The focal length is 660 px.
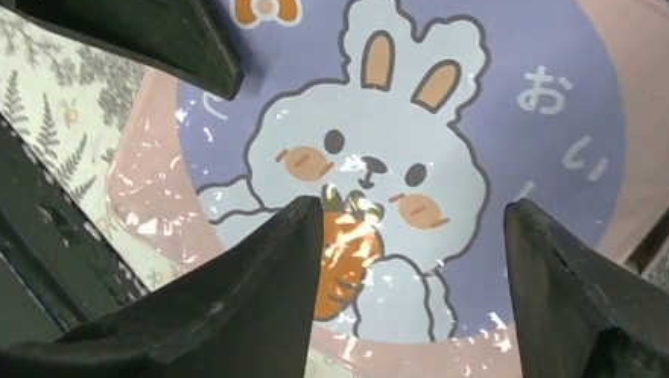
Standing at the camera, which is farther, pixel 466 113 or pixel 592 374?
pixel 466 113

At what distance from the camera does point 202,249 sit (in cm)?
24.4

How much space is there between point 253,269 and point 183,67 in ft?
0.452

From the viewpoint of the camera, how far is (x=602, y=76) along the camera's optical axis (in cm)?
18.0

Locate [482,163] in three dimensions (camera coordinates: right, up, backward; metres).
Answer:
(0.046, 0.008, -0.200)

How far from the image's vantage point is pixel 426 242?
8.42 inches

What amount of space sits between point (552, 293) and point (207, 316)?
0.049 metres

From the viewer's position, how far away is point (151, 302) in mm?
93

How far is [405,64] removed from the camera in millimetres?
201

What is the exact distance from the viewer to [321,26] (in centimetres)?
20.7

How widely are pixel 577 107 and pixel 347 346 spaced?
114mm

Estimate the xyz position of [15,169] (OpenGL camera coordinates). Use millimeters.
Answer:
(-206, 14, -457)

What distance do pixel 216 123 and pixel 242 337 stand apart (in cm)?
15.2

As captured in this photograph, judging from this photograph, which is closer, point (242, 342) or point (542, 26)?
point (242, 342)

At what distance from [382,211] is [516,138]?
50 mm

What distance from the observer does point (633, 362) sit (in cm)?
6.2

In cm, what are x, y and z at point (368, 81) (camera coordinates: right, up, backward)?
(1.1, 3.4, -20.7)

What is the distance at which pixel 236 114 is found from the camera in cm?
22.8

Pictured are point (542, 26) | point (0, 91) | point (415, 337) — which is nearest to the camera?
point (542, 26)

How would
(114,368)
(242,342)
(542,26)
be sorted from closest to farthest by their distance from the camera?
(114,368), (242,342), (542,26)

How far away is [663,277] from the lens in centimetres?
30.4

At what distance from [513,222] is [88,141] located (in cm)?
35.5

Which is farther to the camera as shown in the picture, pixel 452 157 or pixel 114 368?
pixel 452 157
